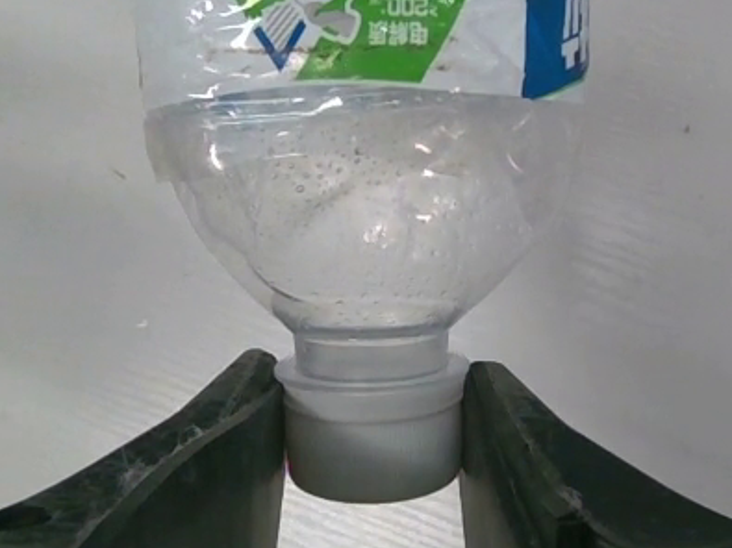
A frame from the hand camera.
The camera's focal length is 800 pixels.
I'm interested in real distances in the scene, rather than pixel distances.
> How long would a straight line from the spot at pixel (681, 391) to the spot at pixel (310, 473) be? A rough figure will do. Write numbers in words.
Eighteen centimetres
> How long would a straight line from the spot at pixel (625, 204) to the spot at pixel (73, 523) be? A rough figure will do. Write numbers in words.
Twenty-three centimetres
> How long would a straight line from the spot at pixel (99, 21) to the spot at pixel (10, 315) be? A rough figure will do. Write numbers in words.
Twelve centimetres
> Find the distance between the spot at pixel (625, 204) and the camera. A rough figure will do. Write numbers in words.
Twenty-seven centimetres
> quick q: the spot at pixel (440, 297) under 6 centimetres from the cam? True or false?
False
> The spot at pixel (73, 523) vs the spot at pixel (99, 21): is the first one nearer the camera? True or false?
True
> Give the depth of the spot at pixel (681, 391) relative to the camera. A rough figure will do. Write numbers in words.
Twenty-six centimetres
